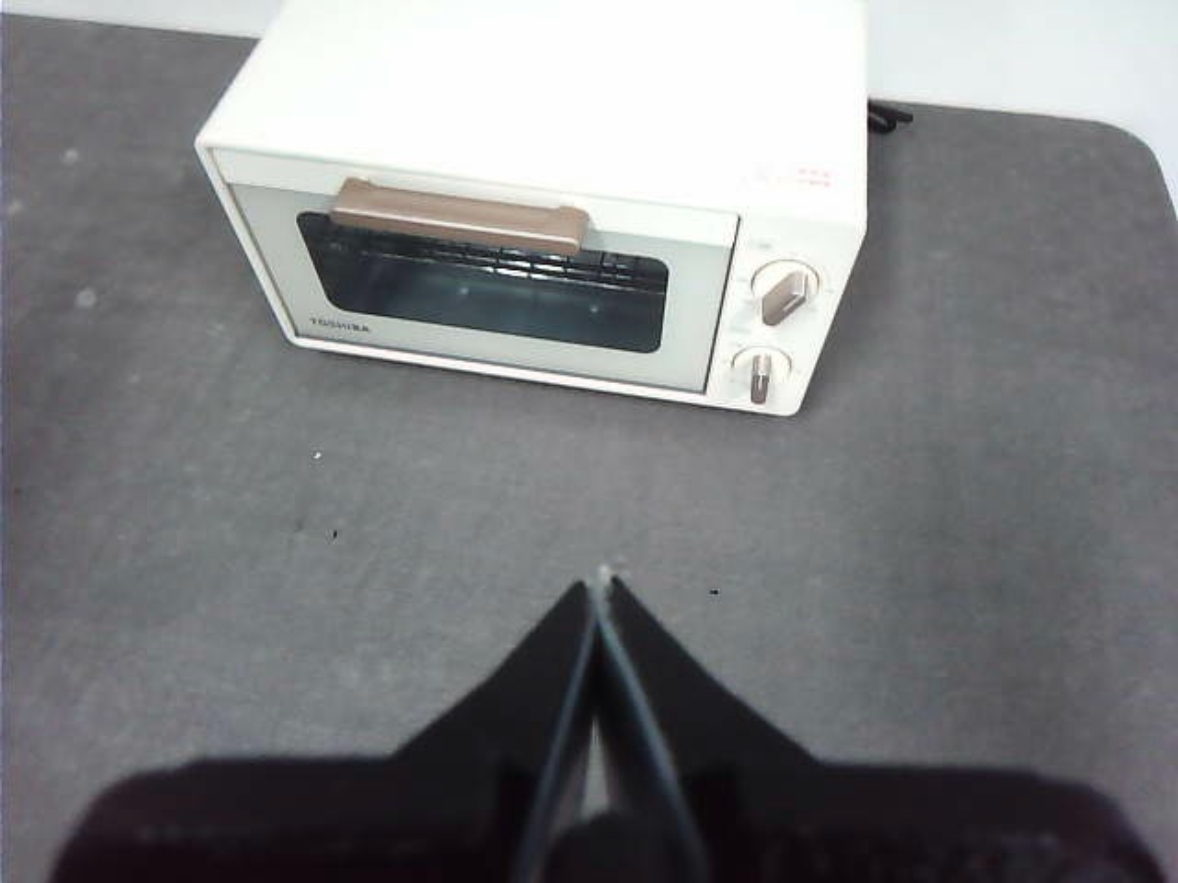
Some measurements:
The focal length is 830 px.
**Question:** Which side of the handle is the knob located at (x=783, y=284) not on, left or right?
**Answer:** left

**Question:** If a laser dot intended for the knob fell on the handle, would the dot be off to the left or right of where it should be?
**Answer:** left

